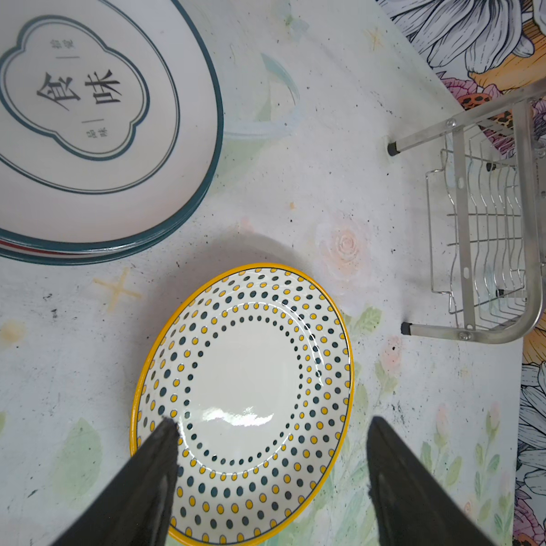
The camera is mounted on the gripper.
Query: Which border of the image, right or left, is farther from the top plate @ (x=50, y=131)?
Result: right
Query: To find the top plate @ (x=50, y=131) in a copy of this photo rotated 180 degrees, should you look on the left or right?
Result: right
